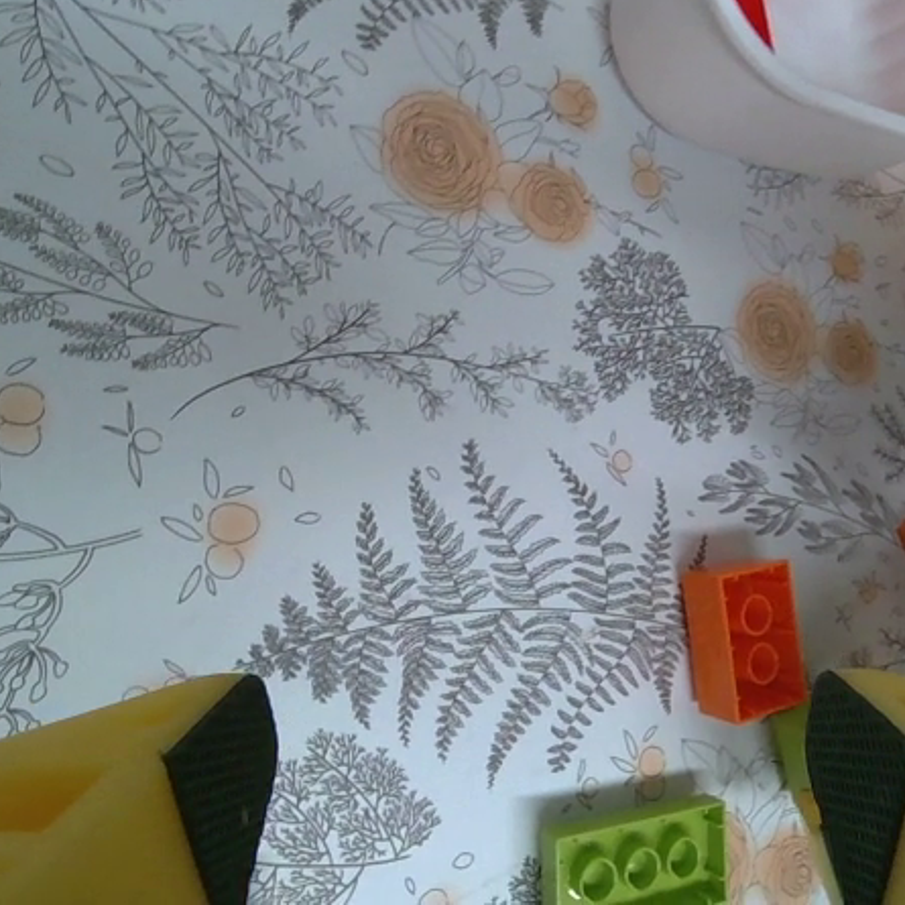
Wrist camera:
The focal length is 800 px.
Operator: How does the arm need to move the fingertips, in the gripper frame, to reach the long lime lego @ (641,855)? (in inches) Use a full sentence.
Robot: In the end effector's own frame, reaching the long lime lego @ (641,855) takes a move of 1.3 inches right, 6.1 inches down and 3.6 inches forward.
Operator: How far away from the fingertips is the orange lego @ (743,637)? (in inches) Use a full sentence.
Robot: The distance separating the orange lego @ (743,637) from the fingertips is 7.2 inches.
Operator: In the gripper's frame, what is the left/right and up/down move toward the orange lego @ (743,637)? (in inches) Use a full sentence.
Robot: To line the gripper up with the orange lego @ (743,637) in its own frame, it should move 2.7 inches right and 4.2 inches down.
